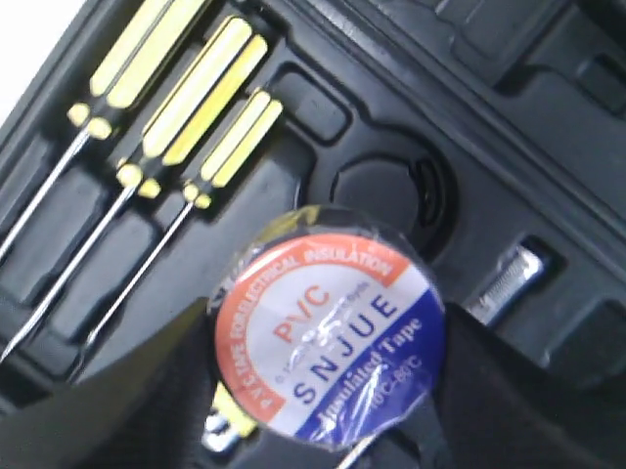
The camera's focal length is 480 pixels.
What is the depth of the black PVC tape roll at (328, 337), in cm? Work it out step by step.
Actual span ≈ 5.2 cm
Edge pixels: (221, 281), (437, 373)
Apparent span = √((437 − 221)² + (373 − 281)²) = 235 px
Distance = focal length × actual span / apparent span = 480 × 5.2 / 235 = 10.6 cm
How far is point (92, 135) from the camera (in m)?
0.196
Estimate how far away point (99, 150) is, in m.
0.198
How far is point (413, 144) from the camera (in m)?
0.183
